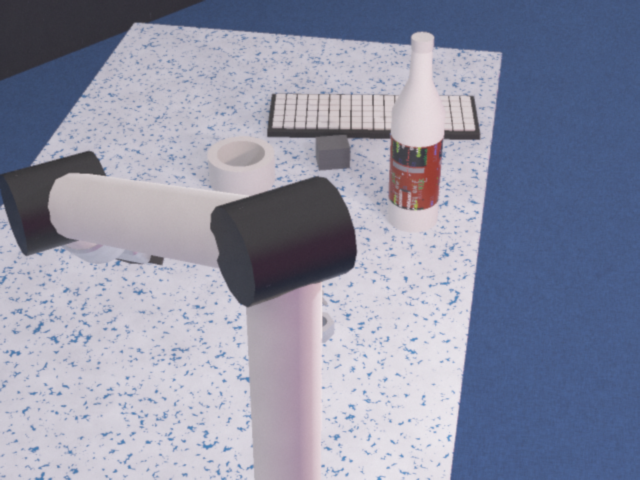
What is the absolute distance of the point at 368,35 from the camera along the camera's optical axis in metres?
4.08

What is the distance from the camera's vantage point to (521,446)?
2465 mm

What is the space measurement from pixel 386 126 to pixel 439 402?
63.4cm

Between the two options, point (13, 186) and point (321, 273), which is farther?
point (13, 186)

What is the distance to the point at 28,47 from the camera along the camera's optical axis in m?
3.84

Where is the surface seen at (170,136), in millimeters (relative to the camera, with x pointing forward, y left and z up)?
(1886, 252, 175)

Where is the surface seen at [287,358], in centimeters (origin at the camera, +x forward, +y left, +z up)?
(77.6, 2.3, -8.2)

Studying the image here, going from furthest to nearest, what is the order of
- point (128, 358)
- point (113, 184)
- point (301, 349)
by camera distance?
1. point (128, 358)
2. point (113, 184)
3. point (301, 349)

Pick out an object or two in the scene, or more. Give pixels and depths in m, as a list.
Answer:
- bottle [416, 145]: 1.574 m

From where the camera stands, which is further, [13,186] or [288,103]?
[288,103]

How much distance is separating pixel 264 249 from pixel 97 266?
0.94 meters

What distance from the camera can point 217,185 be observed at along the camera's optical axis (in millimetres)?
1743

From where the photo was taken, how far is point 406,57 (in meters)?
2.11

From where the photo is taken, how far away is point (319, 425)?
84.2 cm

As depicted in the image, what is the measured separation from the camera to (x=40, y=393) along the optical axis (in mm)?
1395

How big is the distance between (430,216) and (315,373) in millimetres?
881

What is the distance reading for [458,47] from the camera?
13.135ft

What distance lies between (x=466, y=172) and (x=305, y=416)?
1.03m
